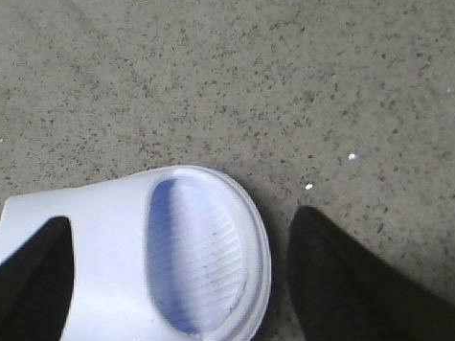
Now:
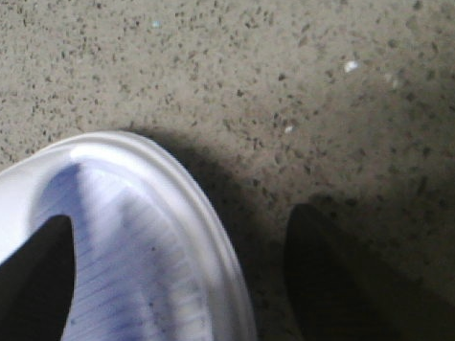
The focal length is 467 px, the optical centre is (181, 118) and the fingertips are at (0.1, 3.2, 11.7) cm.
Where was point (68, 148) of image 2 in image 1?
[172, 169]
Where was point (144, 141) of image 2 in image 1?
[222, 174]
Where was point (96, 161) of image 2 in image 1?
[189, 179]
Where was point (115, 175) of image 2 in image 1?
[199, 189]
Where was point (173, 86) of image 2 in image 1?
[240, 150]
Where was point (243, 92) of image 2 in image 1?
[285, 161]
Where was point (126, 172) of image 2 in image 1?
[209, 188]
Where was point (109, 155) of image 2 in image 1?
[200, 176]
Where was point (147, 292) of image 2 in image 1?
[205, 260]
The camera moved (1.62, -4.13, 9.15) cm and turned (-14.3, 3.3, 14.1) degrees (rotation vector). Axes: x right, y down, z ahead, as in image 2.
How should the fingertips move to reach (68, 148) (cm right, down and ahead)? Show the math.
In image 1: (172, 169)
Lens distortion: small
Corrected for the turn = (172, 169) rotated by (14.3, -3.3, -14.1) degrees = (143, 57)
Shift in y = 57 - 148 = -91 px
Pixels from centre = 57 - 118 = -61 px
Depth = (focal length * move down - pixels from centre * move ahead) / shift = (467 * (-4.13) - (-61) * 9.15) / (-91) = (-1928.71 - (-558.15)) / (-91) = -1370.56 / (-91) = 15.1 cm
Right of the camera = (x - centre x) * depth / focal length = (68 - 181) * 15.1 / 467 = -3.7 cm
Down from the camera = (y - centre y) * depth / focal length = (148 - 118) * 15.1 / 467 = 1.0 cm
Offset = (right, down, depth) - fingertips = (-3.7, 1.0, 15.1) - (0.1, 3.2, 11.7) = (-3.8, -2.2, 3.4) cm
Between the fingers? no
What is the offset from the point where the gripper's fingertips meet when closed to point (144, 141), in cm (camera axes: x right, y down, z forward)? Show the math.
In image 1: (222, 174)
Lens distortion: small
Corrected for the turn = (222, 174) rotated by (14.3, -3.3, -14.1) degrees = (193, 50)
Shift in y = 50 - 141 = -91 px
Pixels from centre = 50 - 118 = -68 px
Depth = (focal length * move down - pixels from centre * move ahead) / shift = (467 * (-4.13) - (-68) * 9.15) / (-91) = (-1928.71 - (-622.2)) / (-91) = -1306.51 / (-91) = 14.4 cm
Right of the camera = (x - centre x) * depth / focal length = (144 - 181) * 14.4 / 467 = -1.1 cm
Down from the camera = (y - centre y) * depth / focal length = (141 - 118) * 14.4 / 467 = 0.7 cm
Offset = (right, down, depth) - fingertips = (-1.1, 0.7, 14.4) - (0.1, 3.2, 11.7) = (-1.2, -2.5, 2.7) cm
Between the fingers? no
